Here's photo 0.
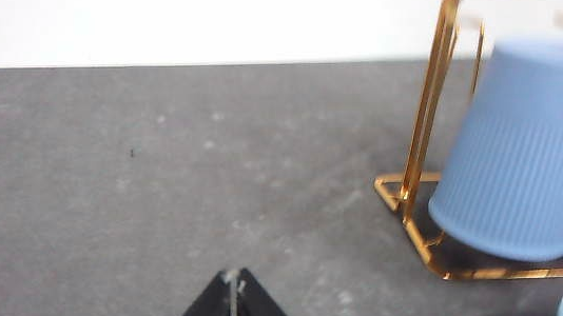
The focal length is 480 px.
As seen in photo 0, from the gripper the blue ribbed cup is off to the right.
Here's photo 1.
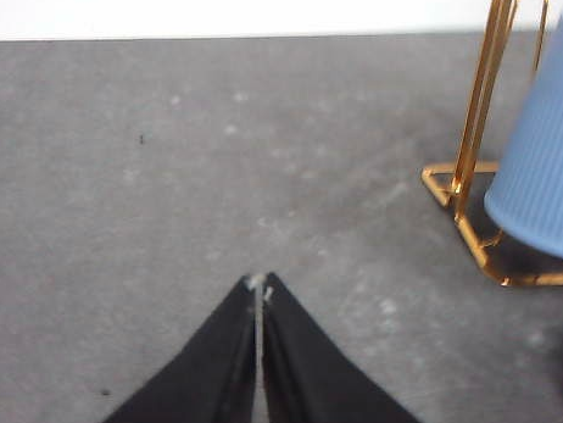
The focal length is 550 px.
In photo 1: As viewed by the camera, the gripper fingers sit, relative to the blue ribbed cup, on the left.
